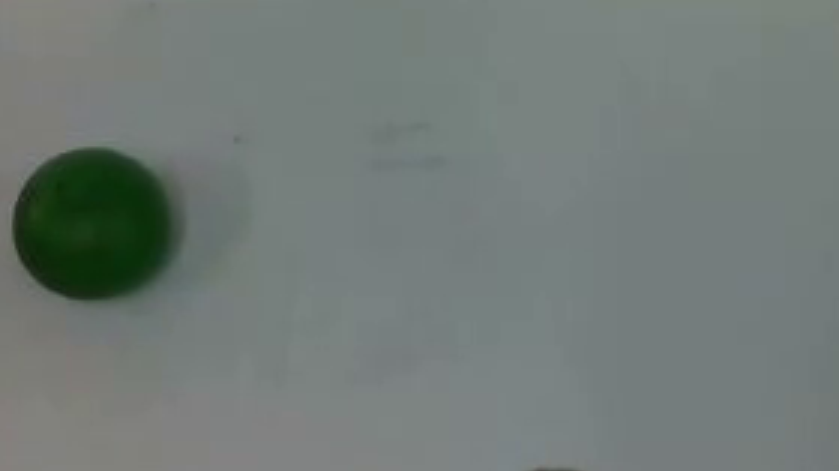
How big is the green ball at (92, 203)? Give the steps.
Real span ≈ 4.3 cm
Endpoints: (92, 148), (92, 298)
Span in the image = 298 − 148 = 150 px
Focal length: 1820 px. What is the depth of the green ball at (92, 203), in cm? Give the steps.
Distance from the camera = focal length × real span ÷ span in the image = 1820 × 4.3 ÷ 150 = 52.2 cm
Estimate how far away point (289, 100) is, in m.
0.582
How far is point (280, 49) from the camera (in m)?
0.593
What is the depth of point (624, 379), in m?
0.521
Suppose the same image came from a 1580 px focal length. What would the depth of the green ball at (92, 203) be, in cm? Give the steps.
Distance from the camera = focal length × real span ÷ span in the image = 1580 × 4.3 ÷ 150 = 45.3 cm
